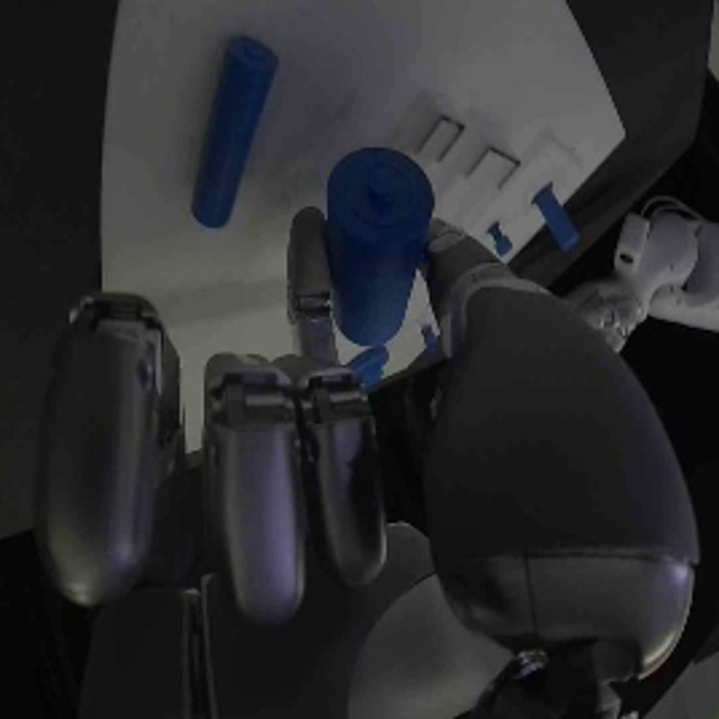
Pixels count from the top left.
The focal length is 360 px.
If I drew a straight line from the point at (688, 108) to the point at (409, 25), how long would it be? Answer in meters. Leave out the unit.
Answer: 0.488
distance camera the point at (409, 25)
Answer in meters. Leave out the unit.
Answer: 0.100
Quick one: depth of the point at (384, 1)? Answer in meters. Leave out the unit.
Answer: 0.090
